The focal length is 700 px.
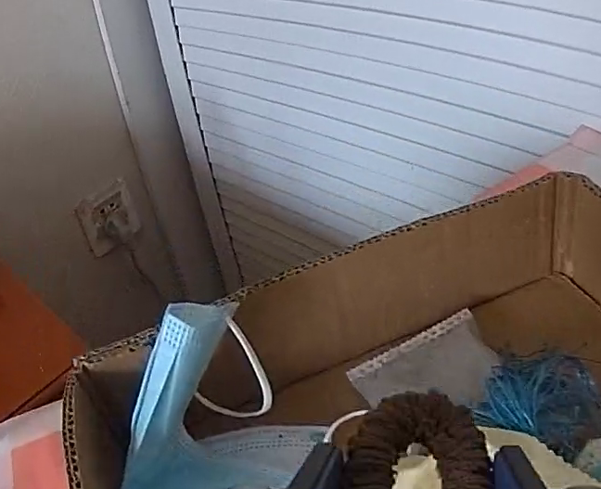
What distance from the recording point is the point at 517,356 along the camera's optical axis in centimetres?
29.2

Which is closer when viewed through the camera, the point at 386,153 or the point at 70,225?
the point at 386,153

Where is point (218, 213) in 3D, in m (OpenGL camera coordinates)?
(-0.117, 0.044, -0.981)

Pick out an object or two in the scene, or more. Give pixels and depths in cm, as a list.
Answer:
- open cardboard box [575,228]: 31.8 cm

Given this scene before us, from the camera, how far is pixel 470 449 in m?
0.131

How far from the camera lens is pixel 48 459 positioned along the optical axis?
0.321 meters

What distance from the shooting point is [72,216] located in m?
0.892

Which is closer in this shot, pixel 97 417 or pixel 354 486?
pixel 354 486

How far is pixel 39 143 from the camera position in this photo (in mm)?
818

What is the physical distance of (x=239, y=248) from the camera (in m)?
1.000

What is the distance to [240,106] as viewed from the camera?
80.1 centimetres

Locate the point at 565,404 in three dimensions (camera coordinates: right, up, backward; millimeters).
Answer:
(104, -63, -255)

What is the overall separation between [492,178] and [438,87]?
0.091 metres

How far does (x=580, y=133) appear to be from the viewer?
0.472 m

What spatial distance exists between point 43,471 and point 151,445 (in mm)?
102

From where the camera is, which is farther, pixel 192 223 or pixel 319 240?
pixel 192 223

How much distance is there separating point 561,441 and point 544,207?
4.88 inches

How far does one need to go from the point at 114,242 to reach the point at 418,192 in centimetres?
47.6
